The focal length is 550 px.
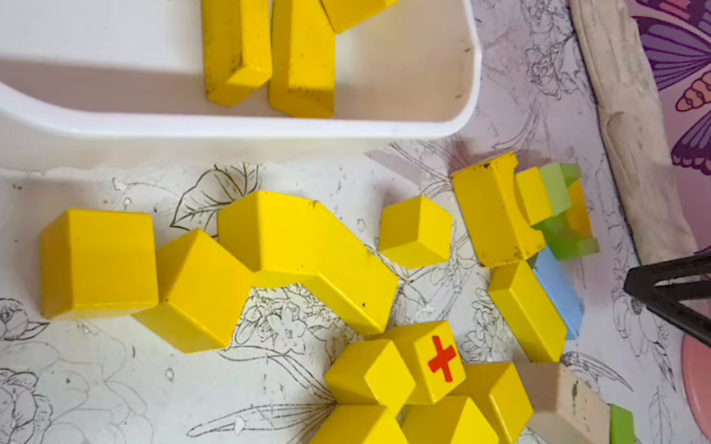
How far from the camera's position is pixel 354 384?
243 millimetres

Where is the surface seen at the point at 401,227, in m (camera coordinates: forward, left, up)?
(0.298, -0.020, -0.003)

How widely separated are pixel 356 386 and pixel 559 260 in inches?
9.24

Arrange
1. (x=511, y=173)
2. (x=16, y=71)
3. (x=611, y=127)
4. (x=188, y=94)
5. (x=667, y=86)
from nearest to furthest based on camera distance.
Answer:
1. (x=16, y=71)
2. (x=188, y=94)
3. (x=511, y=173)
4. (x=611, y=127)
5. (x=667, y=86)

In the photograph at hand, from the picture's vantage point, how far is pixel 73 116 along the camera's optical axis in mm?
124

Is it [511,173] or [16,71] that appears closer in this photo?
[16,71]

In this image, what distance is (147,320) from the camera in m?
0.187

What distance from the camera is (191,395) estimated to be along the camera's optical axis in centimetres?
20.0

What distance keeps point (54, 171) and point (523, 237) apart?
266 millimetres

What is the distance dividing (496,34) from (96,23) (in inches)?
12.68

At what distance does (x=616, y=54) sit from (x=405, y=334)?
0.417 m

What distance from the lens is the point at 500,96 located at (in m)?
0.438

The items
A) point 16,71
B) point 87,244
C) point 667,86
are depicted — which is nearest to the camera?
point 87,244

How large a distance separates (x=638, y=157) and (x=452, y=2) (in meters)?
0.358

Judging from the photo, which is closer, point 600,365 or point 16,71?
point 16,71

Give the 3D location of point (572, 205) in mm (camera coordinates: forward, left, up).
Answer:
(428, -140, 8)

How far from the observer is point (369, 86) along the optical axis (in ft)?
0.979

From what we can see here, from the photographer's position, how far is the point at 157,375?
0.630 feet

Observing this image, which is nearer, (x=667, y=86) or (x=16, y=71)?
(x=16, y=71)

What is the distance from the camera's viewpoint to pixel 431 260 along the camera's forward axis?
11.78 inches

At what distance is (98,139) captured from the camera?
131 millimetres

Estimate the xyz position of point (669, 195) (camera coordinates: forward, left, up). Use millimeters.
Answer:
(605, -278, 20)

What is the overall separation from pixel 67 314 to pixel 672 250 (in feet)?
1.820
